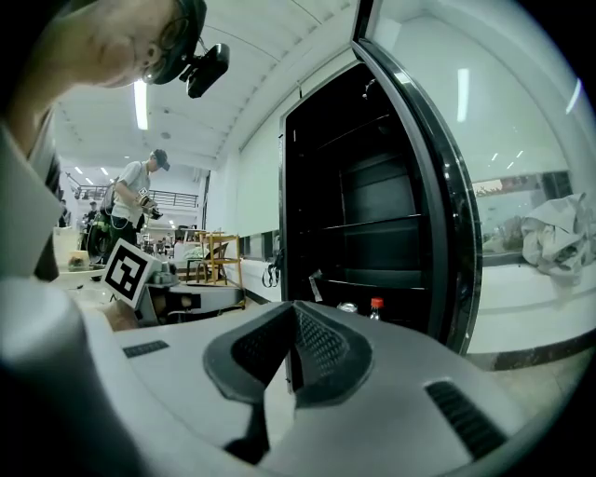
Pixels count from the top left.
I'd like the distance from the camera to the can at (348,306). [feet] Use a full sentence.
Answer:
From the lens, the can at (348,306) is about 1.2 feet away.
Taking depth into account, what's the distance between the can at (348,306) and the surface at (173,174)? [feet] Use a full sentence.
Answer:
The estimated distance from the surface at (173,174) to the can at (348,306) is 26.8 feet.
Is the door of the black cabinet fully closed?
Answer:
No, it is open.
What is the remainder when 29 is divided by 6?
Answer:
The remainder is 5, because 6 multiplied by 4 is 24.
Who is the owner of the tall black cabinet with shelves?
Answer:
The photo cannot tell.
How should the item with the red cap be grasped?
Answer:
Gently, around its body, keeping it upright.
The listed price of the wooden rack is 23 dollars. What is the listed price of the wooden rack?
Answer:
23 dollars.
